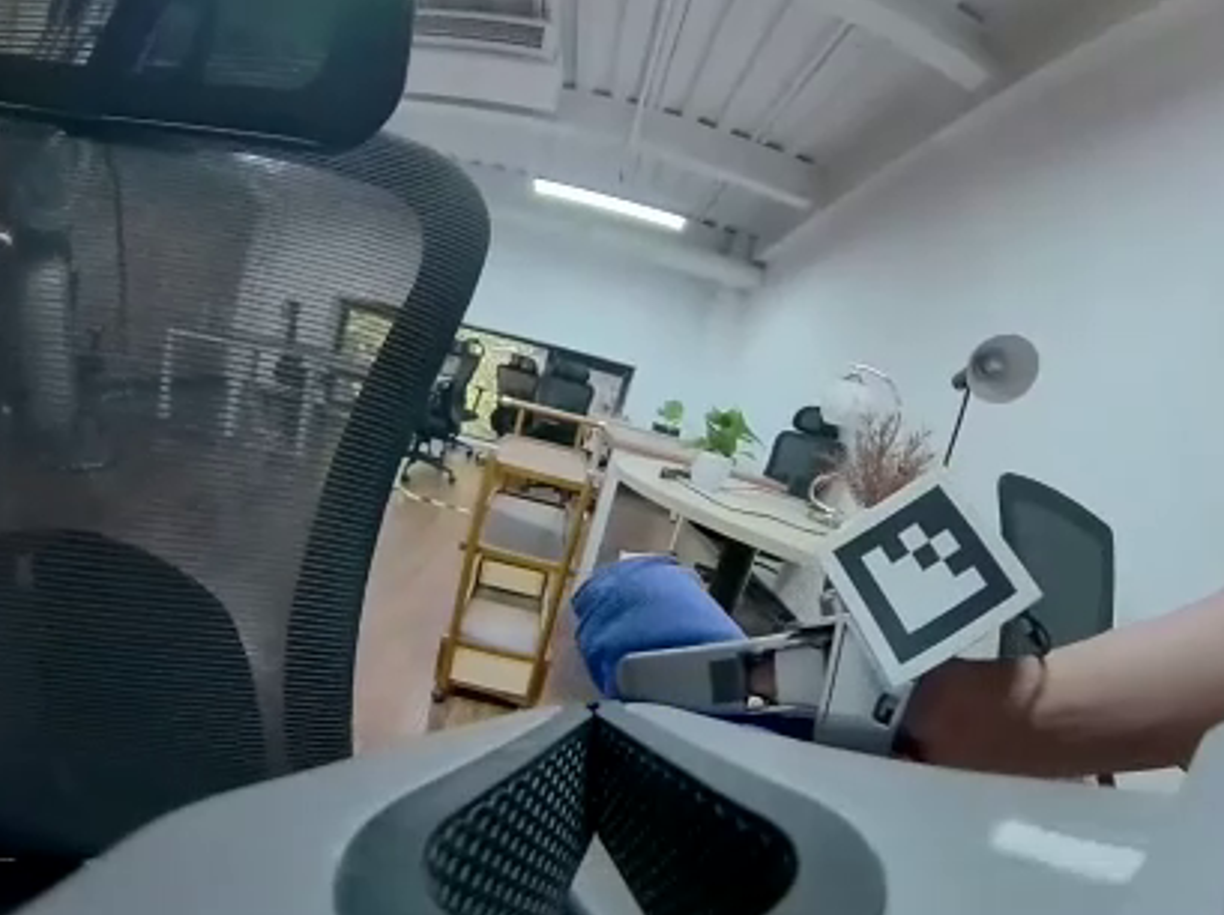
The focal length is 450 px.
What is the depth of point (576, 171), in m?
3.728
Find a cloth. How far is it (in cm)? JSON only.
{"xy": [653, 614], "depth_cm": 23.9}
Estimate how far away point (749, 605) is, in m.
2.470
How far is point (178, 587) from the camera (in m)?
0.195
